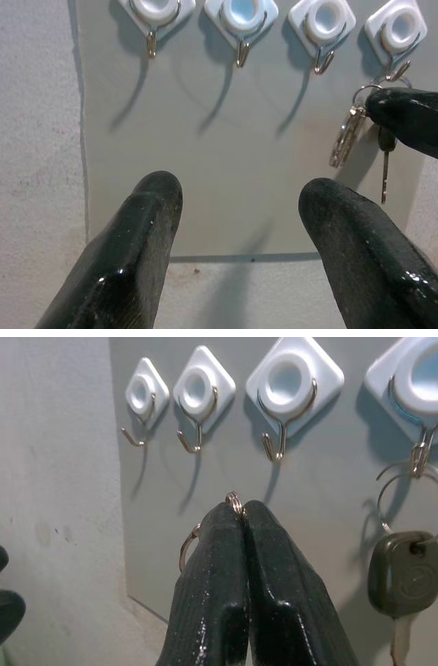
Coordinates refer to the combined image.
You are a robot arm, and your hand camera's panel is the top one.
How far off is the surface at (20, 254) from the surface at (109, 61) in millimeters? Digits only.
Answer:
182
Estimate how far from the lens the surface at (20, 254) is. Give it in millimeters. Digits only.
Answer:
241
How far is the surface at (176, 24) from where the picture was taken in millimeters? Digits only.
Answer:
203
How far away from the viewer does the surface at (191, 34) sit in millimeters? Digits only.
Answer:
206
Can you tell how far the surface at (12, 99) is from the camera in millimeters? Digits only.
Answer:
206
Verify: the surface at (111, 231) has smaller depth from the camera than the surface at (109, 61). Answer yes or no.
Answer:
yes
